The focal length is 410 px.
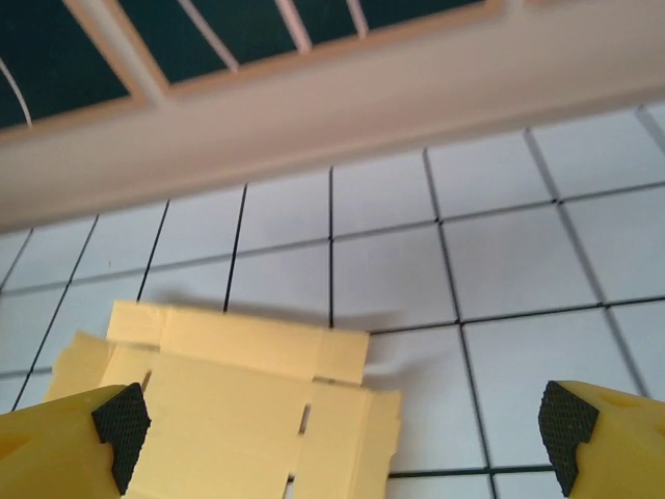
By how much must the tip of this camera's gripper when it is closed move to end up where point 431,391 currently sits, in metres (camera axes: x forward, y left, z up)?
(0.193, -0.067, -0.061)

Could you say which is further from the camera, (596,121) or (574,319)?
(596,121)

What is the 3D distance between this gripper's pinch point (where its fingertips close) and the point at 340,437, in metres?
0.209

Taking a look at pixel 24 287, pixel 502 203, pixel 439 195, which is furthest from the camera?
pixel 24 287

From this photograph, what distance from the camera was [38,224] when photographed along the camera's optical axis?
0.537 metres

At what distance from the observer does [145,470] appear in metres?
0.304

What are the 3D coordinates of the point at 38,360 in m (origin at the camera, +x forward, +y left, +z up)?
(0.396, 0.286, -0.104)

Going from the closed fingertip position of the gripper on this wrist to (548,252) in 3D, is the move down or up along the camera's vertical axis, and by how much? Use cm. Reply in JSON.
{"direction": "up", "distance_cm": 3.6}

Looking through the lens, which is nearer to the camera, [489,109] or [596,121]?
[596,121]

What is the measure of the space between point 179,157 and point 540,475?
45.6cm

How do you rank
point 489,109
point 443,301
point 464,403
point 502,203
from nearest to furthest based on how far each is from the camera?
point 464,403 → point 443,301 → point 502,203 → point 489,109

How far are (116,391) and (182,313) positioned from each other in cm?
28.2

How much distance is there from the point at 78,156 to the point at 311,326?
360mm

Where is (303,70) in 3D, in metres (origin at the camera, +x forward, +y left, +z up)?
(0.396, 0.027, 0.178)

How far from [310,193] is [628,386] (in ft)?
1.014

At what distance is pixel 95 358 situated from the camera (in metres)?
0.344

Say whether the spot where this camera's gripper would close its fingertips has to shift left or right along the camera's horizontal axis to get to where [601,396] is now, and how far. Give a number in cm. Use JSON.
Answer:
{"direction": "right", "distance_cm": 5.0}

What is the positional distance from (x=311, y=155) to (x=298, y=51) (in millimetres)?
114

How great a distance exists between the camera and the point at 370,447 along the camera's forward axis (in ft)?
0.873

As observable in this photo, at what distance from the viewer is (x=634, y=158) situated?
1.155 ft

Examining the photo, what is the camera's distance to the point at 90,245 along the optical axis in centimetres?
47.6

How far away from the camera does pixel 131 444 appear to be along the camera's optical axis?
0.291 ft

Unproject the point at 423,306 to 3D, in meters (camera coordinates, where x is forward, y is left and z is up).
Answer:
(0.324, -0.072, -0.041)

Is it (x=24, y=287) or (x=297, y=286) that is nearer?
(x=297, y=286)

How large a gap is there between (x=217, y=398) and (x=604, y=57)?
461mm

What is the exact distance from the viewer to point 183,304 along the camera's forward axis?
1.279 ft

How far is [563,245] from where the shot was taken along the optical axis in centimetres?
32.2
